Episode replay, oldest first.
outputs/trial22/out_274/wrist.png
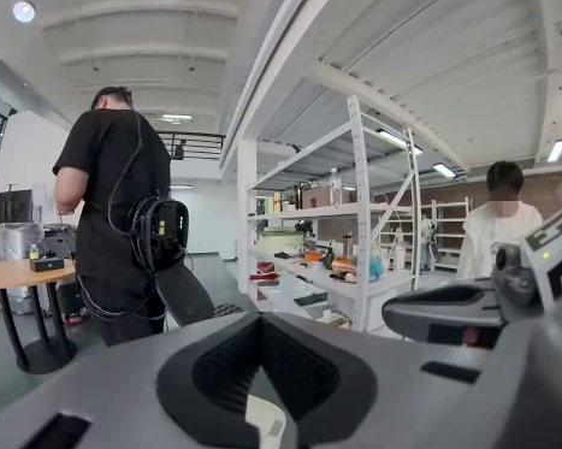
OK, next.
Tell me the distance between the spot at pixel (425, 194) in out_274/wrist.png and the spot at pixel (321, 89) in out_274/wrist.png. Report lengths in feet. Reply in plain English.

Estimated: 16.0 ft.

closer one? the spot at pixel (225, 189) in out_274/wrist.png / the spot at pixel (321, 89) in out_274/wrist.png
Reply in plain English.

The closer one is the spot at pixel (321, 89) in out_274/wrist.png.

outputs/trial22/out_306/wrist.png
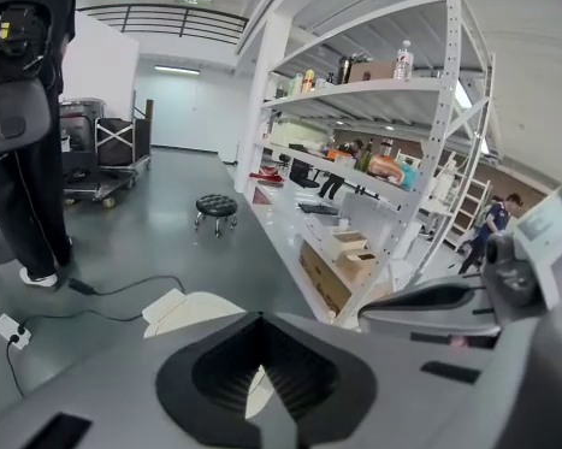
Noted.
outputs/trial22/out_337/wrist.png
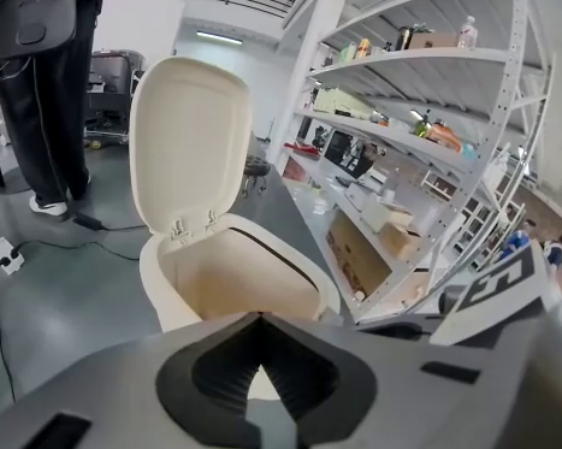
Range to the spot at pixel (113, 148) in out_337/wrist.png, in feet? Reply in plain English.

Around 4.0 ft.

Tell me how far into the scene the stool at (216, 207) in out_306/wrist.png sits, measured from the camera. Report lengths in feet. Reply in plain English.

Approximately 4.2 ft.

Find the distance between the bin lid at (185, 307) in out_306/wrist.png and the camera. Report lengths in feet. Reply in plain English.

Around 1.2 ft.

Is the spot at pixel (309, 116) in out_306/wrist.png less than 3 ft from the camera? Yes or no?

no

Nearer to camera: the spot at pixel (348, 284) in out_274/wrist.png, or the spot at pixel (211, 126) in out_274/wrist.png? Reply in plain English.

The spot at pixel (348, 284) in out_274/wrist.png, by the look of it.

